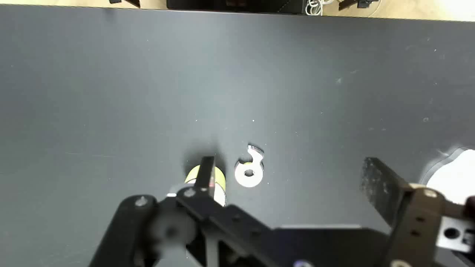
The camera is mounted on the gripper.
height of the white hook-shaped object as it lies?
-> 1.7 centimeters
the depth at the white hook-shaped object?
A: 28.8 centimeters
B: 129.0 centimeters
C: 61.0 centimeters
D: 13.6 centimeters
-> C
